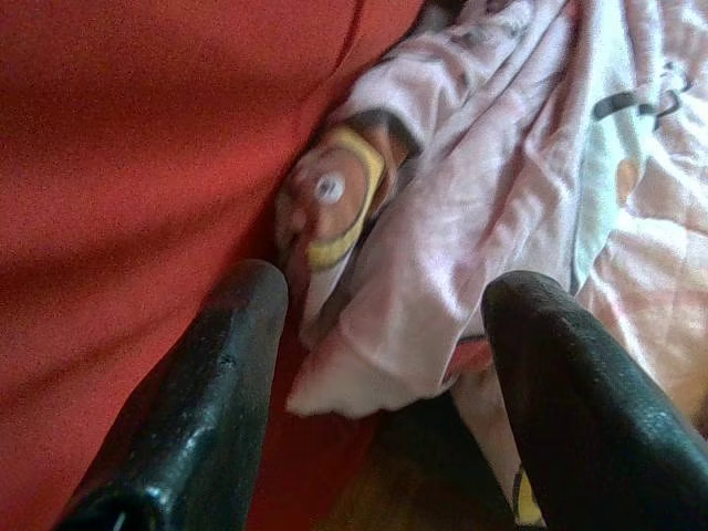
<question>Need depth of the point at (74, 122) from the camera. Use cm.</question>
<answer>Its depth is about 11.1 centimetres.</answer>
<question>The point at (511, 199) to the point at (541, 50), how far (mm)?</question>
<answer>About 116 millimetres.</answer>
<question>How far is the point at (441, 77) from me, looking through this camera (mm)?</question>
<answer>It's 240 millimetres away.</answer>
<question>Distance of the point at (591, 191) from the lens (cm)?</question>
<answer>Depth: 26.8 centimetres.</answer>
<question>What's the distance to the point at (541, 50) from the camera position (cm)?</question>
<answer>Roughly 28.8 centimetres.</answer>
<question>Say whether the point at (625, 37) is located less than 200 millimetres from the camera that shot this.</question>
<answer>nope</answer>
